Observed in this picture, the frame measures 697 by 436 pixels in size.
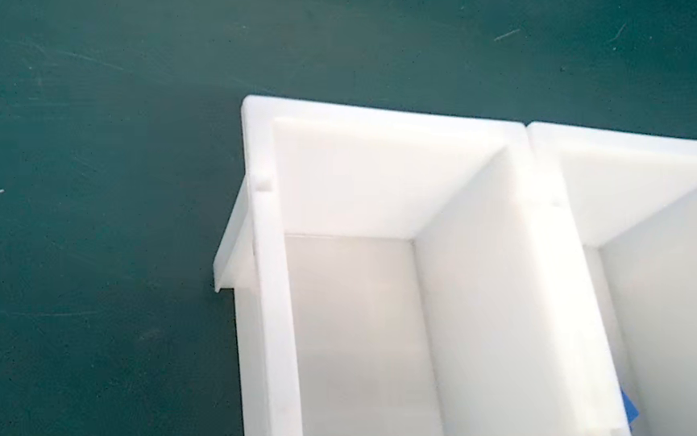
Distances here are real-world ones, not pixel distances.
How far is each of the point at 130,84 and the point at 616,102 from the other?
31.4 centimetres

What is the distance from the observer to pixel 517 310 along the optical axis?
22.7cm

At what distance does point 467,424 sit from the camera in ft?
0.804

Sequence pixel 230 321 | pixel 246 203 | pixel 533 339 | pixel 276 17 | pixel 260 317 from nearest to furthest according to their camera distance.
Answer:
pixel 260 317 → pixel 246 203 → pixel 533 339 → pixel 230 321 → pixel 276 17

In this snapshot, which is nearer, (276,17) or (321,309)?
(321,309)

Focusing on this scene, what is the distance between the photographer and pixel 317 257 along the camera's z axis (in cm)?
27.4

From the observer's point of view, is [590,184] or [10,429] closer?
[10,429]

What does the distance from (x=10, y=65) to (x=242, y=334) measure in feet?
0.565

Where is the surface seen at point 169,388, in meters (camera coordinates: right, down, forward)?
(-0.078, 0.069, 0.219)

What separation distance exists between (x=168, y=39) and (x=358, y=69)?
0.364 feet

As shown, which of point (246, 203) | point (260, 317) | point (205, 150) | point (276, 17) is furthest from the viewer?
point (276, 17)

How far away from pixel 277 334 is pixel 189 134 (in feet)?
0.485

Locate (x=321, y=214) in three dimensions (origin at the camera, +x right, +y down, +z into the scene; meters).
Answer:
(-0.015, 0.000, 0.264)

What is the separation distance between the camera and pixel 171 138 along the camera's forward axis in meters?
0.276

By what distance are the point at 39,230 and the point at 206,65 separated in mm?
126

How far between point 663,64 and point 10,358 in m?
0.457

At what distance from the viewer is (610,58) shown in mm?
435

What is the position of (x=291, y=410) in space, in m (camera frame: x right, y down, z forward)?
(-0.018, 0.055, 0.159)

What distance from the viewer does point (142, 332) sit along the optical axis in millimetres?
225

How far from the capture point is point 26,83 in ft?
0.848

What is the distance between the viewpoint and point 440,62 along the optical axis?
0.373 metres

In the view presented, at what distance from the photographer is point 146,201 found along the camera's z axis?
10.03 inches

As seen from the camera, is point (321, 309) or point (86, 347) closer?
point (86, 347)
